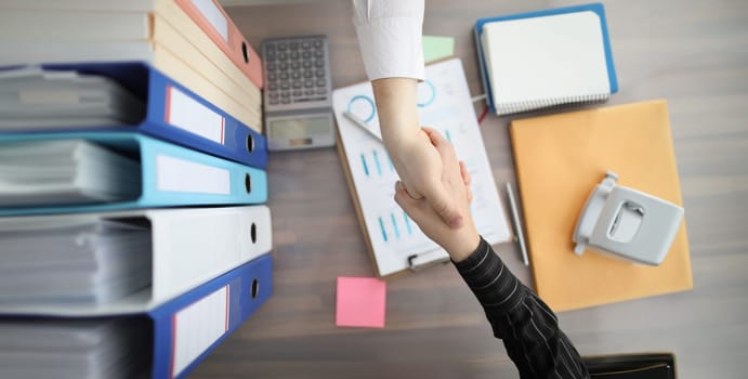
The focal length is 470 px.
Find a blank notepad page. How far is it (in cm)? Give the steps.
Pixel: (546, 61)
Edges: (486, 66), (605, 56)
Apparent span = √((605 − 486)² + (66 − 56)²) = 119 px
Actual span ≈ 18.6 cm
Distance from the camera = focal length × actual span ÷ apparent span = 470 × 18.6 ÷ 119 = 73.5 cm
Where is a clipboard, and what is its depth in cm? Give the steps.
Pixel: (382, 175)
Edges: (406, 273), (430, 65)
Apparent span = √((430 − 406)² + (273 − 65)²) = 209 px
Actual span ≈ 33.4 cm
Distance from the camera = focal length × actual span ÷ apparent span = 470 × 33.4 ÷ 209 = 75.1 cm
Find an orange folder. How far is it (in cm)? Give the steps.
Pixel: (566, 192)
Edges: (590, 109), (599, 304)
Apparent span = √((599 − 590)² + (304 − 109)²) = 195 px
Actual span ≈ 31.2 cm
Distance from the camera = focal length × actual span ÷ apparent span = 470 × 31.2 ÷ 195 = 75.2 cm
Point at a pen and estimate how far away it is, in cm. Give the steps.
Pixel: (516, 223)
Edges: (507, 182), (526, 264)
Apparent span = √((526 − 507)² + (264 − 182)²) = 84 px
Actual span ≈ 13.5 cm
Distance from the camera = focal length × actual span ÷ apparent span = 470 × 13.5 ÷ 84 = 75.5 cm
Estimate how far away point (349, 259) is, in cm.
75.4
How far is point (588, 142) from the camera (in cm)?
75.1
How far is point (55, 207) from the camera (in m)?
0.425
